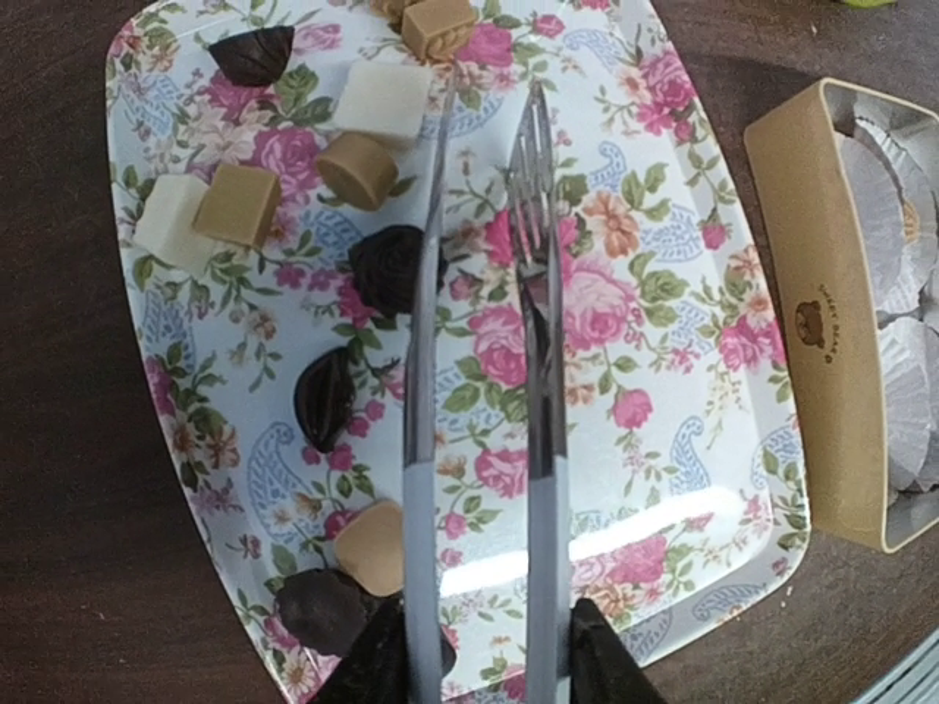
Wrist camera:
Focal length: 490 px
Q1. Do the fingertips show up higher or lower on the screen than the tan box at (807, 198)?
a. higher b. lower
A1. b. lower

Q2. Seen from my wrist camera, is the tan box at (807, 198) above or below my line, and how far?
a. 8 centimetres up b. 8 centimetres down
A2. a. 8 centimetres up

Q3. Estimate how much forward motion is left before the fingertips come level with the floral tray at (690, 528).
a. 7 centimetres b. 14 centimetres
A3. a. 7 centimetres

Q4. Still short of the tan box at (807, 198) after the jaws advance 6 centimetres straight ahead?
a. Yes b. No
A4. a. Yes

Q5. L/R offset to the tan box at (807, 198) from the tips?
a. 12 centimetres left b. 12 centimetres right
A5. b. 12 centimetres right

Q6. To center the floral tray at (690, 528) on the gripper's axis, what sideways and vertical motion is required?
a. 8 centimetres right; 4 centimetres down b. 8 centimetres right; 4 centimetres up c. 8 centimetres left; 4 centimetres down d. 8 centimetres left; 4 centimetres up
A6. a. 8 centimetres right; 4 centimetres down

